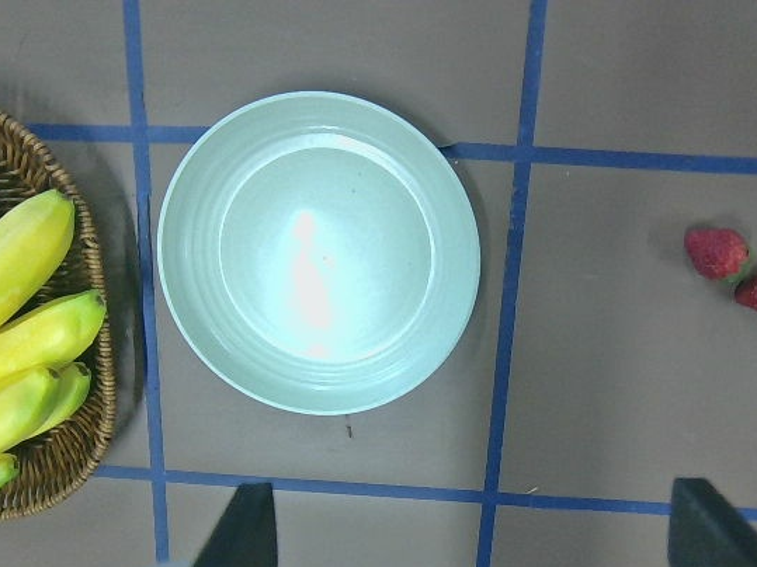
(1) What is the lateral distance, with direction, from the gripper tips to the plate seen at x=318, y=235?
Solution: 84 millimeters left
(2) What's the depth of the plate seen at x=318, y=235 in this frame?
Solution: ~413 millimeters
(3) How should the TCP move vertically in its camera image, up or down, to point straight at the plate seen at x=318, y=235?
Solution: up
